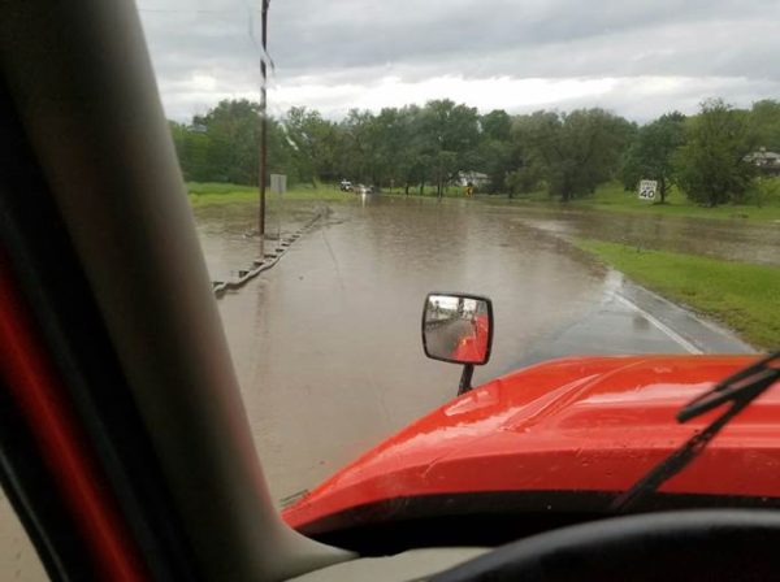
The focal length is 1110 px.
(1) Estimate depth: the rectangular mirror glass at x=458, y=328.
(A) 12.34 meters
(B) 1.76 meters
(C) 3.37 meters
(D) 6.45 meters
Solution: C
